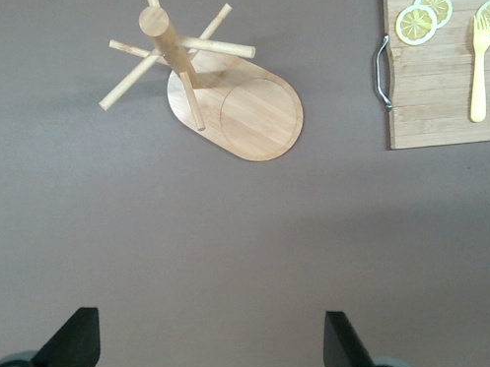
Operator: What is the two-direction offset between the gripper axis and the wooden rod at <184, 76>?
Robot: 2.1 in left and 6.7 in up
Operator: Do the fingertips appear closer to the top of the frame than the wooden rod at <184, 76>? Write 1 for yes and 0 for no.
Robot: 0
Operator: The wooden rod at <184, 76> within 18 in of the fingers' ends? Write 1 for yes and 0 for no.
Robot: 1
